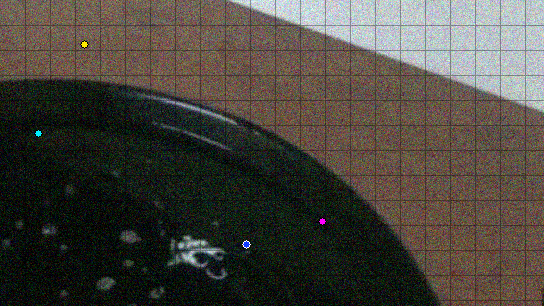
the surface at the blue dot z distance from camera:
35.0cm.
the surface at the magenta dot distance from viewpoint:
37.8cm.
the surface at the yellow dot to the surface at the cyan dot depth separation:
11.6cm.
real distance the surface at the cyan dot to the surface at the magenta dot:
18.5cm.
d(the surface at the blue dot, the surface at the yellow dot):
24.9cm.
